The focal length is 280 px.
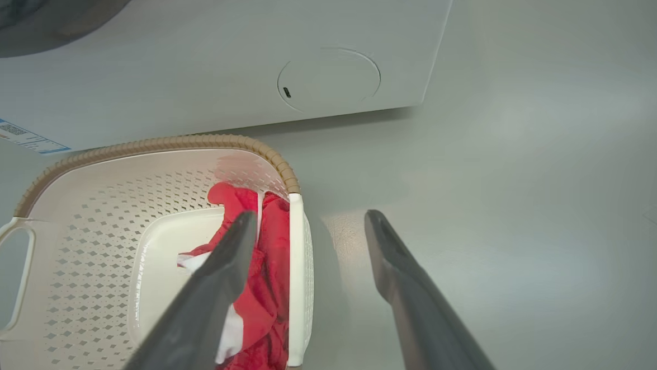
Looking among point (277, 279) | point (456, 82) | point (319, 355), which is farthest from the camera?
point (456, 82)

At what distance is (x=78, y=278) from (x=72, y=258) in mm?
24

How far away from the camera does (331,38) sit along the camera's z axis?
197 mm

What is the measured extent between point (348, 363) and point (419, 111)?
309mm

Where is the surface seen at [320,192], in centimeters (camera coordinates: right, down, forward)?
(-1.1, 1.0, 34.4)

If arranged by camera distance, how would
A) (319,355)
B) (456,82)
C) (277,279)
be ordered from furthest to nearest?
1. (456,82)
2. (319,355)
3. (277,279)

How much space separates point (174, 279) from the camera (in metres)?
0.331

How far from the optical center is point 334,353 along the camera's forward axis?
28.8 cm

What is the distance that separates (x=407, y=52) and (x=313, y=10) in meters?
0.080

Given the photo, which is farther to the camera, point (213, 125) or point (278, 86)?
point (213, 125)

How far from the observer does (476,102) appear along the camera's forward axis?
0.356 m

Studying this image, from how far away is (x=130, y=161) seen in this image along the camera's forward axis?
9.67 inches

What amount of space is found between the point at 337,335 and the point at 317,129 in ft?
0.826

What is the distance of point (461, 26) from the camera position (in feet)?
1.290

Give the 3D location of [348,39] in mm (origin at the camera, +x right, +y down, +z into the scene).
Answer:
(14, -105, 198)

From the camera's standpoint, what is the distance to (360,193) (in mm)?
338

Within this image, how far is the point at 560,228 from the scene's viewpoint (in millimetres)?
300

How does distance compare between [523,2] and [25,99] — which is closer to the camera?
[25,99]

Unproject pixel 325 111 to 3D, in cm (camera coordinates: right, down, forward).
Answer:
(-0.4, -7.6, 28.4)

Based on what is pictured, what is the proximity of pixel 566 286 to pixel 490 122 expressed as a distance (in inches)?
7.88

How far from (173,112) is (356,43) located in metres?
0.203

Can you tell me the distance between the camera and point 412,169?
0.340m

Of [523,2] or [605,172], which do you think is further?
[523,2]
